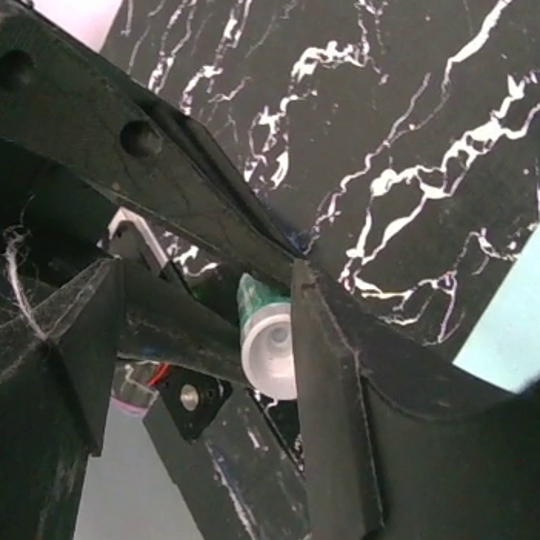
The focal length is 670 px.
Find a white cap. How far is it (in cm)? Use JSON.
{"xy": [266, 334], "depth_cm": 15.5}
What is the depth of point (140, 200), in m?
0.149
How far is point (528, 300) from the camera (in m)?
0.336
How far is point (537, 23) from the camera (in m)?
0.342
